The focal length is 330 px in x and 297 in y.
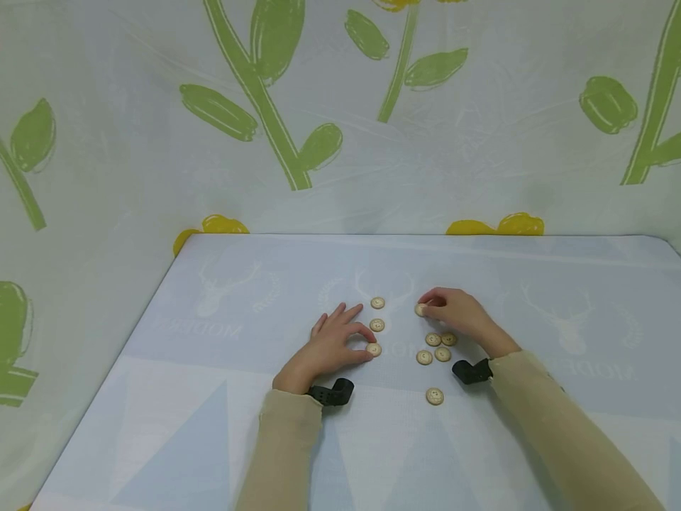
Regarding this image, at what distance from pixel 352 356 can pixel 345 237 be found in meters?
0.313

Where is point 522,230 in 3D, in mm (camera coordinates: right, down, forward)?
(381, -58, 674)

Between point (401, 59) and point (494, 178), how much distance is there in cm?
27.8

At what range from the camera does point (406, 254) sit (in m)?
0.674

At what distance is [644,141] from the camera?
52.7 centimetres

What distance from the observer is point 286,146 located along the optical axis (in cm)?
57.7

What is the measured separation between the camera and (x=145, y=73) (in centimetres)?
48.3

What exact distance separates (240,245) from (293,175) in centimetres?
20.9

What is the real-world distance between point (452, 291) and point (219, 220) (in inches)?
19.35

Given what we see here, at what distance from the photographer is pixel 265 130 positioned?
55.6 cm

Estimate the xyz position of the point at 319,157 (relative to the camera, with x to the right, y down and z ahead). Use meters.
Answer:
(-0.035, -0.192, 0.589)

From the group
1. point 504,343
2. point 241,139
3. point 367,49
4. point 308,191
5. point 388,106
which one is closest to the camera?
point 504,343

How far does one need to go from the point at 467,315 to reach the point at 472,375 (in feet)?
0.314

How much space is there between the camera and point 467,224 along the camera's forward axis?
2.205 feet

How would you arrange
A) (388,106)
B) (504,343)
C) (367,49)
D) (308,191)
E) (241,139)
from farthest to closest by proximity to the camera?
(308,191), (241,139), (388,106), (367,49), (504,343)

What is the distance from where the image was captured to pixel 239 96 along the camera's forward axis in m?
0.521

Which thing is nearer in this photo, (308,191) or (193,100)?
(193,100)

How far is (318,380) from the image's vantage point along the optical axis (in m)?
0.465

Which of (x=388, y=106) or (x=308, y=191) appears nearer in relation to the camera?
(x=388, y=106)

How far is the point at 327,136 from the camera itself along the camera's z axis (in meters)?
0.560

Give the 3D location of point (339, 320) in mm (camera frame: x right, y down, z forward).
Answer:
(-1, 116, 533)

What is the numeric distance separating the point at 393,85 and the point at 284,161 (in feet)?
0.749

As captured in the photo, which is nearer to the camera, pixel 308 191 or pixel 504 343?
pixel 504 343
